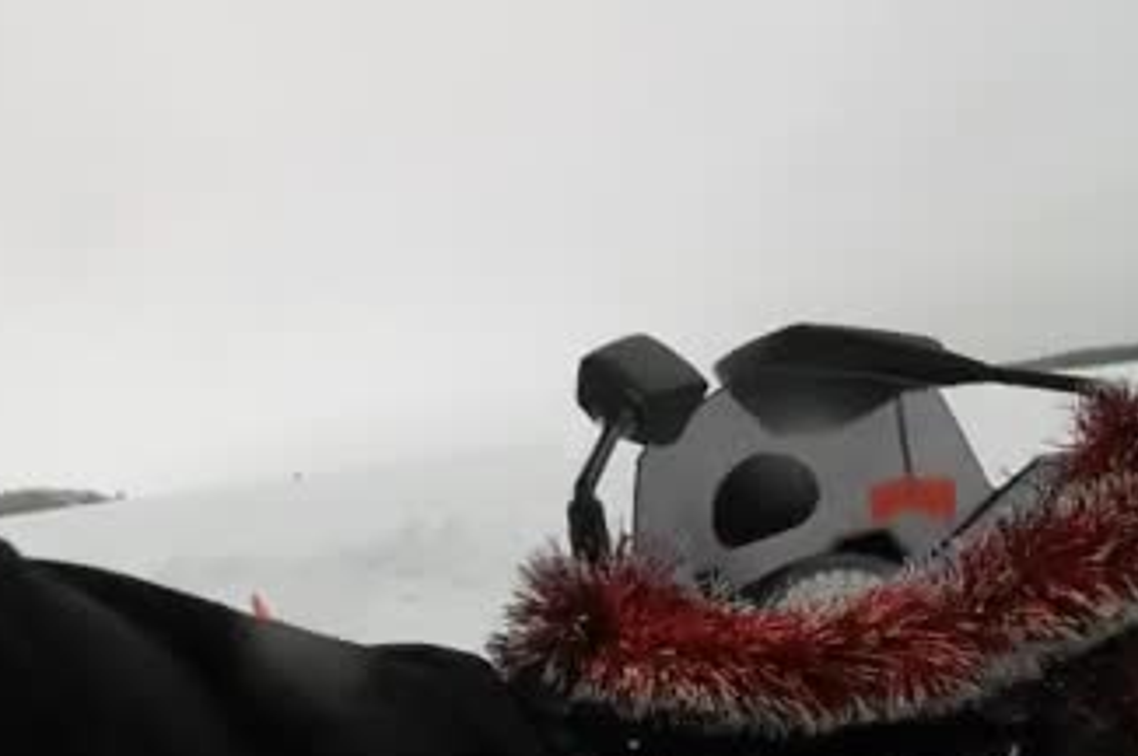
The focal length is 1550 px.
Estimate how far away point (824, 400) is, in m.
1.127
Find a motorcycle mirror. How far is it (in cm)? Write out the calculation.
Pixel: (880, 358)
Edges: (719, 362), (1090, 383)
Size in pixels = √((1090 − 719)² + (383 − 362)²) = 372 px
Actual size ≈ 24.9 cm
Depth = focal length × actual size ÷ size in pixels = 1550 × 24.9 ÷ 372 = 103.8 cm
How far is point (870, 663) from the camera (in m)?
0.756
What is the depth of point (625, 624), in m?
0.777
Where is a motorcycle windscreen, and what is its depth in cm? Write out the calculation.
Pixel: (807, 477)
Edges: (639, 502), (975, 456)
Size in pixels = √((975 − 639)² + (502 − 456)²) = 339 px
Actual size ≈ 24.7 cm
Depth = focal length × actual size ÷ size in pixels = 1550 × 24.7 ÷ 339 = 112.9 cm
